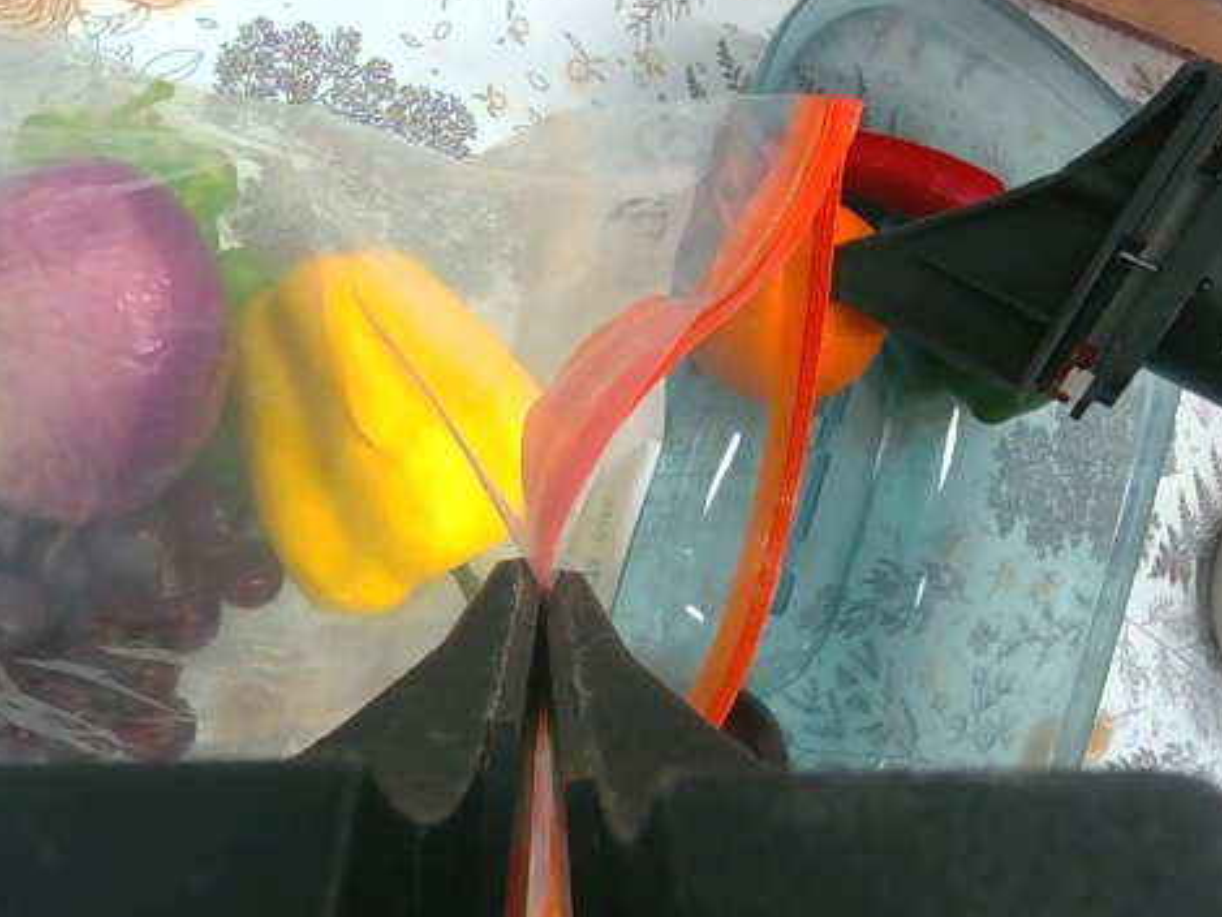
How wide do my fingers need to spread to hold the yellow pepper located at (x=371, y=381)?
About 0.071 m
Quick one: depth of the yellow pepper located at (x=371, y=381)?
About 0.241 m
